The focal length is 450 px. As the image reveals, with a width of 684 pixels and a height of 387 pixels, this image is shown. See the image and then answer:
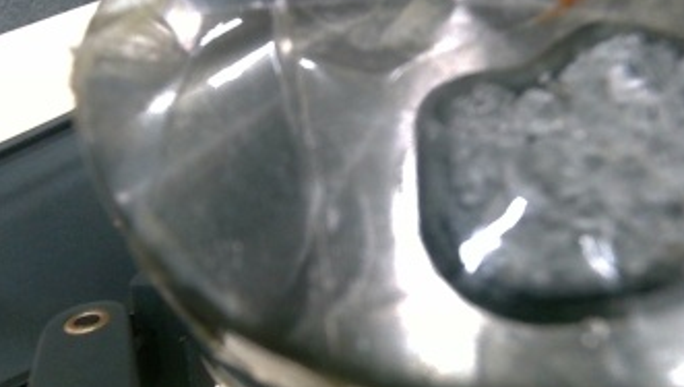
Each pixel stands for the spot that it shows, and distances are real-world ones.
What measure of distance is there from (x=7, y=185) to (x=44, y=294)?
81 millimetres

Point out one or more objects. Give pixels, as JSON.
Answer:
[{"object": "clear glass jar", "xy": [474, 189]}]

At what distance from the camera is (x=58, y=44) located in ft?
1.112

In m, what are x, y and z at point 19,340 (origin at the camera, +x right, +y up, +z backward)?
(-0.172, -0.079, -0.234)

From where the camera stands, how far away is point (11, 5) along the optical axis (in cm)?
127.3

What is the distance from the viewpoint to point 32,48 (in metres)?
0.332

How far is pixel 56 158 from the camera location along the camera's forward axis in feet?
0.967

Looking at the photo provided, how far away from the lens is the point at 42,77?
1.053 ft

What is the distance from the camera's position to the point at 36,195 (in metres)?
0.279

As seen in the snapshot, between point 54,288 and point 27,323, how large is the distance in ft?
0.072

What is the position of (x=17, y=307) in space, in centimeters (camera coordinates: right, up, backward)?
(-18.0, -6.3, -24.3)

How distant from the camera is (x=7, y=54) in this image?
324mm

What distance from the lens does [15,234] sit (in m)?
0.264
